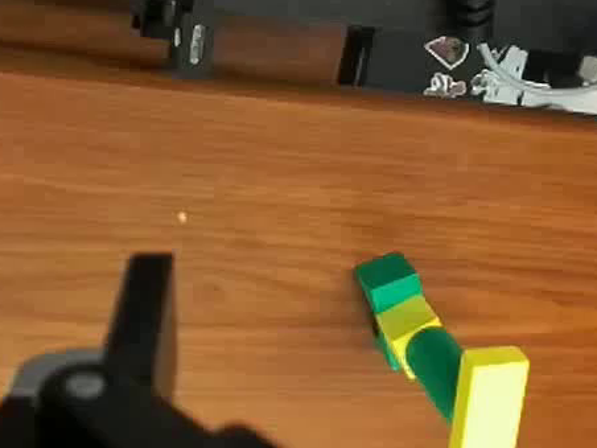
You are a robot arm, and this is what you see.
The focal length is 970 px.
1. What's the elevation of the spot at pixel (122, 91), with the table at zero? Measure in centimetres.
0.0cm
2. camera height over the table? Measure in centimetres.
49.3cm
